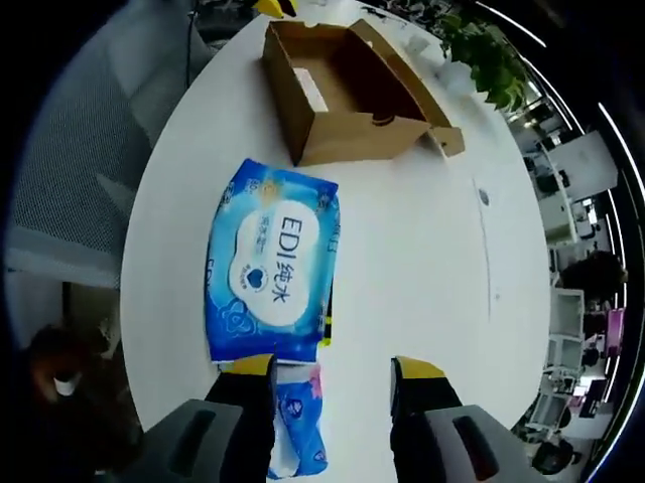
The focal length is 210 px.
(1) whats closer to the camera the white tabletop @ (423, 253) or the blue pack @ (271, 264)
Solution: the blue pack
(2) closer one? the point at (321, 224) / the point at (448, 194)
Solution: the point at (321, 224)
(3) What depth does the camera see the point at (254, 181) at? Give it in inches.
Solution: 6.9 in
